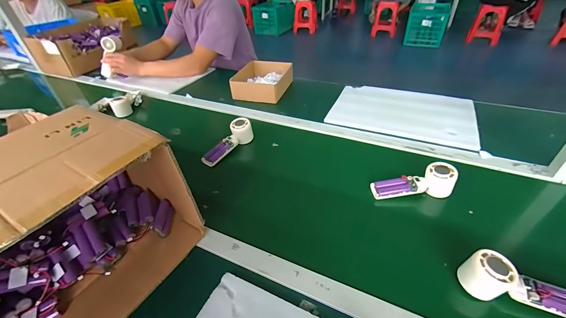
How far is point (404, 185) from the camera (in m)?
0.53
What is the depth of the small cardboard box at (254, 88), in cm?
97.4
